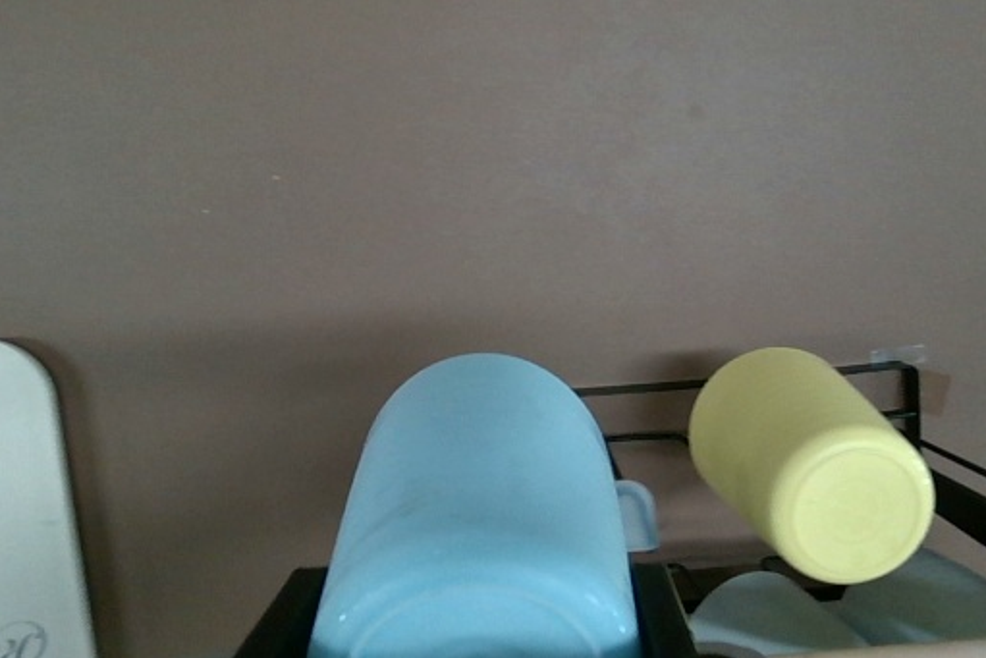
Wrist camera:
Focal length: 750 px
**If someone accidentally deleted half the image and the yellow cup located at (799, 452) vanished, which half went, right or left?
a) left b) right**
b)

**Seen from the camera, which direction should I sweep my arm to get from the light blue cup located at (477, 633) over to the yellow cup located at (799, 452): right or left?
a) left b) right**
b)

